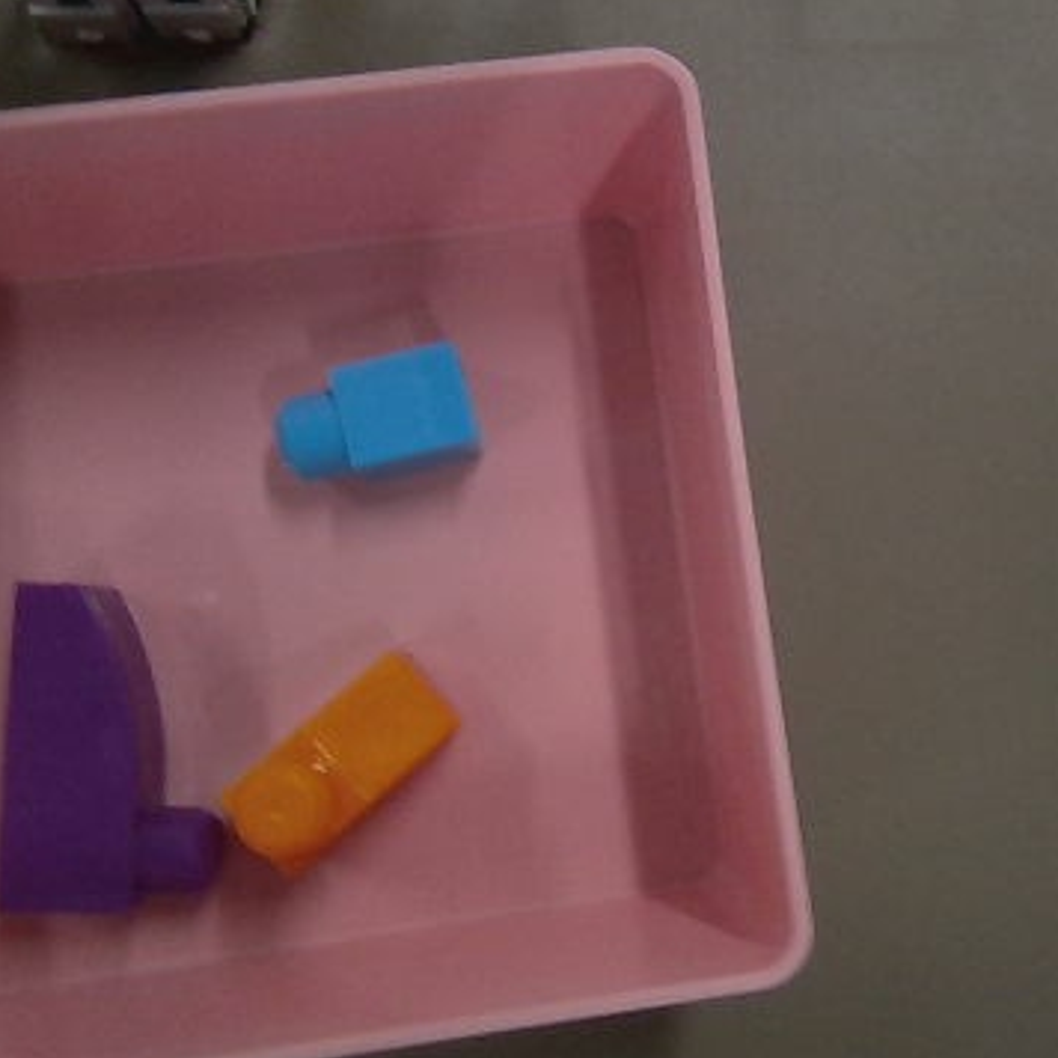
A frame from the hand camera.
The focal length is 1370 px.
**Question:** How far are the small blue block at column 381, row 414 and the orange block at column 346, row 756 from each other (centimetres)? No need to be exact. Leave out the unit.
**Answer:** 10

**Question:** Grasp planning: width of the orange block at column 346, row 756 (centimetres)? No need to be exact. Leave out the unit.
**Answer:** 3

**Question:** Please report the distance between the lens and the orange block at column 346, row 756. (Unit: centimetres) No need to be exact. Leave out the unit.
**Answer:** 40

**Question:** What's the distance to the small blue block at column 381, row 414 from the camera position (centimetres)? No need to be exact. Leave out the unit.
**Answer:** 41

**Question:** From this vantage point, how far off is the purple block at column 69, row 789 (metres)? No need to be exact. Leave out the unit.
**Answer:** 0.39

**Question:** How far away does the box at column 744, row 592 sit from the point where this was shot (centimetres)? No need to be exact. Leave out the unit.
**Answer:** 35

